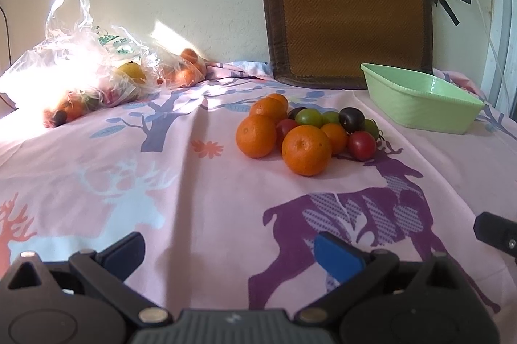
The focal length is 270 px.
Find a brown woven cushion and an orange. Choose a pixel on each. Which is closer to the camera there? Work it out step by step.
Brown woven cushion: pixel (346, 1), depth ≈ 42.5 cm
Orange: pixel (306, 149), depth ≈ 20.6 cm
Depths: 20.6 < 42.5
Answer: orange
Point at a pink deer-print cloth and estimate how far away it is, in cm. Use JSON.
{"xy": [229, 226], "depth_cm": 17.9}
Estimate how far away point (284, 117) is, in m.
0.268
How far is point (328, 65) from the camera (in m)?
0.498
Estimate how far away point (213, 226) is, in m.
0.179
